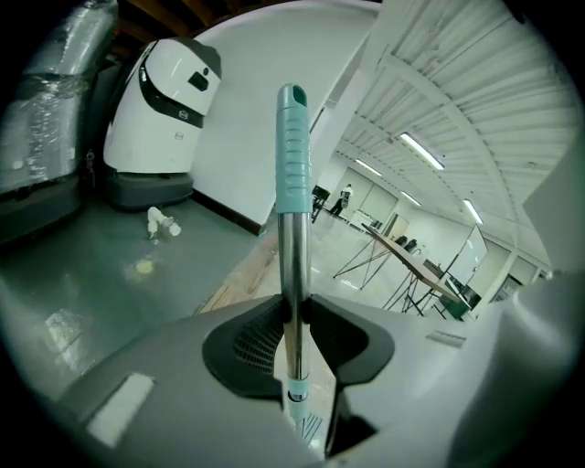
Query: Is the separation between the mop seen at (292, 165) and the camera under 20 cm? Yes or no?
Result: Yes
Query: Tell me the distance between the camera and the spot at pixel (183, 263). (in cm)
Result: 52.7 cm
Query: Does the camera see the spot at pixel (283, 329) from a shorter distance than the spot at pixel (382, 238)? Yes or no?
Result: Yes
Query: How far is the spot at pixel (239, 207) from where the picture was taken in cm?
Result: 101.6 cm
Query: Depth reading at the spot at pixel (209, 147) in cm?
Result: 87.2 cm
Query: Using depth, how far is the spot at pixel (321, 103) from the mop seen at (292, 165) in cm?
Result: 102.4 cm
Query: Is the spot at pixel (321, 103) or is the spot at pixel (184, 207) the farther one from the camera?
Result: The spot at pixel (184, 207)
